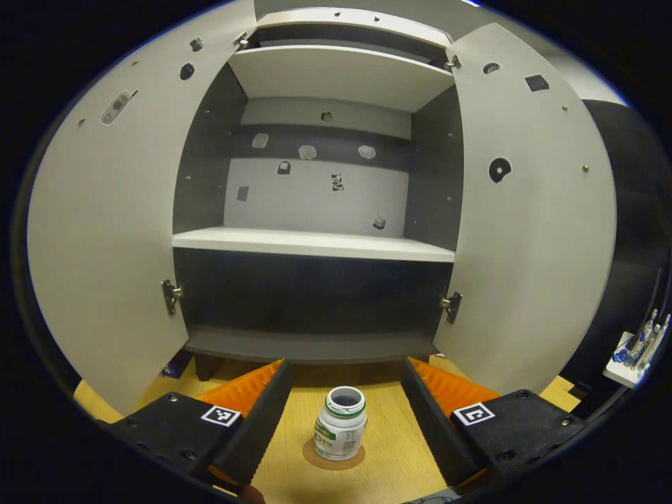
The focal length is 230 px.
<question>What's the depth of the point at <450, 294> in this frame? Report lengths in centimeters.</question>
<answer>34.3 cm</answer>
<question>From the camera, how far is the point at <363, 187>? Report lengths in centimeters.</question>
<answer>57.4 cm</answer>
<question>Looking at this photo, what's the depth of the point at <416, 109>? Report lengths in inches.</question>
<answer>19.4 in</answer>
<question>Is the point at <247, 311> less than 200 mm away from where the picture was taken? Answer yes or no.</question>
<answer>no</answer>
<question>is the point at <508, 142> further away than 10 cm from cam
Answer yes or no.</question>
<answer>yes</answer>
